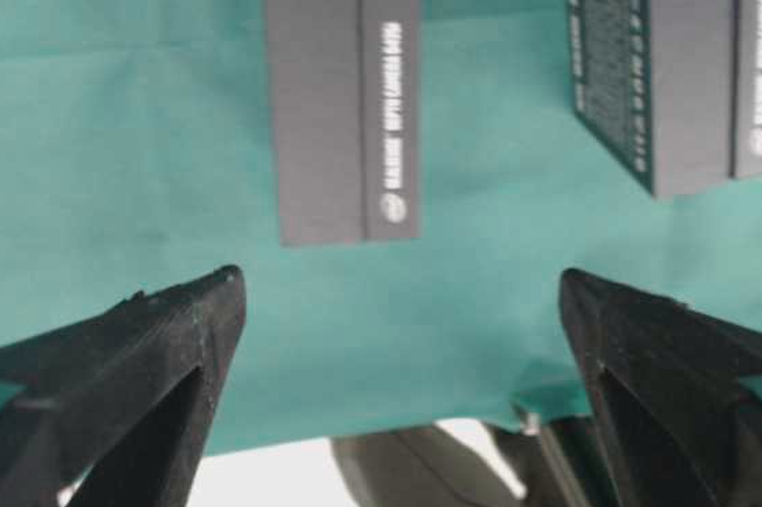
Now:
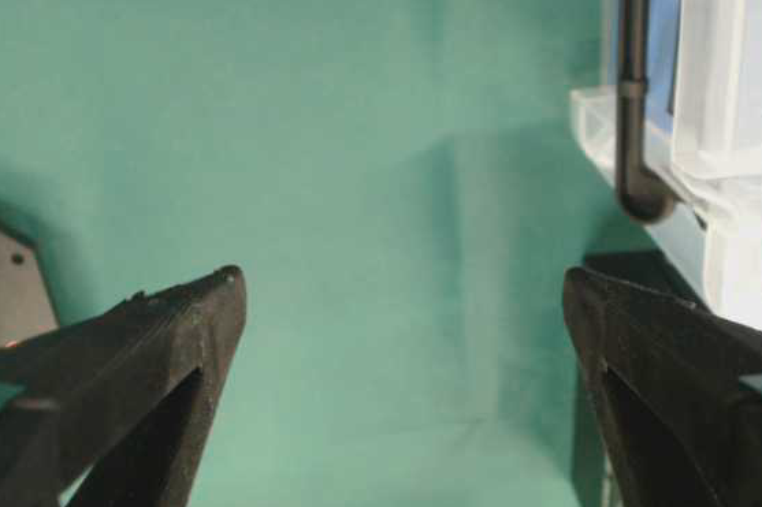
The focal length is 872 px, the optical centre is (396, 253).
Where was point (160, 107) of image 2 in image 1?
out of view
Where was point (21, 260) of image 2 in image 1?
out of view
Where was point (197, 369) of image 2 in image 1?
on the gripper
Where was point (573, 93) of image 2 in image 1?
out of view
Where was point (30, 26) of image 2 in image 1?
out of view
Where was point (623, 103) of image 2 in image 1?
out of view
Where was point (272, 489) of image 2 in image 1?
out of view
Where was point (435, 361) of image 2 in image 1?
out of view
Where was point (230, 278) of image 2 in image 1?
on the gripper
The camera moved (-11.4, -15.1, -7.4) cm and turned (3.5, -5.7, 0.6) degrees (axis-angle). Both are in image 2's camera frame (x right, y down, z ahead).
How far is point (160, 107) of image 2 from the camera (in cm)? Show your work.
Same point in image 1: out of view, so can't triangulate
Depth by eye ~ 36.6 cm
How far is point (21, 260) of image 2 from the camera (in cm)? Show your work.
Same point in image 1: out of view, so can't triangulate
Depth by eye ~ 36.8 cm
